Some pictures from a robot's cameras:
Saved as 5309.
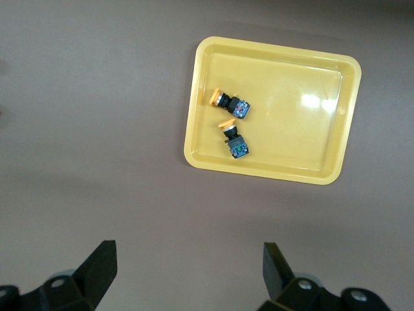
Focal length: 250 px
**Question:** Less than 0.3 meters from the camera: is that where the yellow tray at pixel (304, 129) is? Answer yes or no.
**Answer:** no

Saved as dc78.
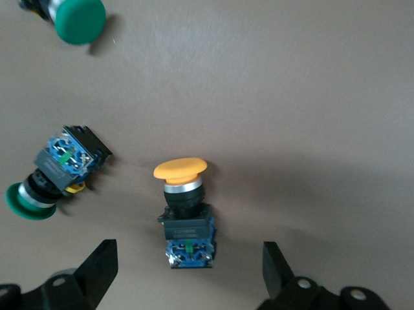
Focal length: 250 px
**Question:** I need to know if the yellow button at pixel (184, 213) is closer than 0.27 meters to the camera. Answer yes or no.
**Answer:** yes

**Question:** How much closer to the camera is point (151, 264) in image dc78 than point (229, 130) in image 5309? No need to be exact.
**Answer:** 0.30 meters

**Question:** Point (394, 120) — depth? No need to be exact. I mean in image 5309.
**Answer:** approximately 0.53 meters

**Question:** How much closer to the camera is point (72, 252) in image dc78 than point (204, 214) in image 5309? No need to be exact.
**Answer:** 0.34 meters

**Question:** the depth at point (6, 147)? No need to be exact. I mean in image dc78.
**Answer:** approximately 0.22 meters

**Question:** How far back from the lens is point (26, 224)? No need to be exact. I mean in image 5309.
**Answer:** approximately 0.58 meters

